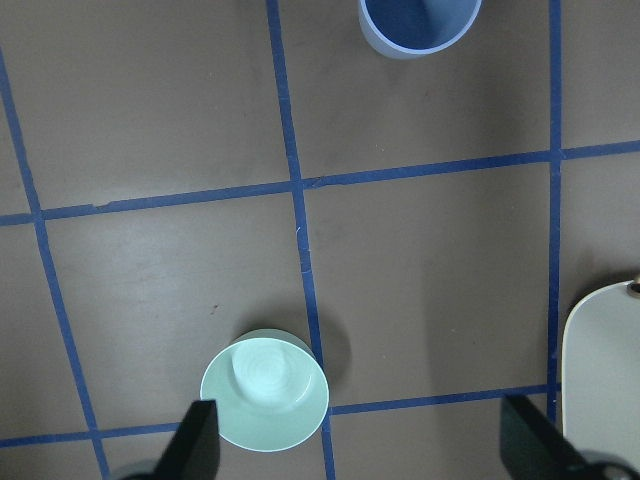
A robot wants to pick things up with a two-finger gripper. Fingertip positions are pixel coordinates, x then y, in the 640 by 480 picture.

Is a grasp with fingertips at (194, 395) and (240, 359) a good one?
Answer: No

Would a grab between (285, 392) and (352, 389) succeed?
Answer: Yes

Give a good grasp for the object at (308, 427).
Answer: [[305, 384], [338, 390]]

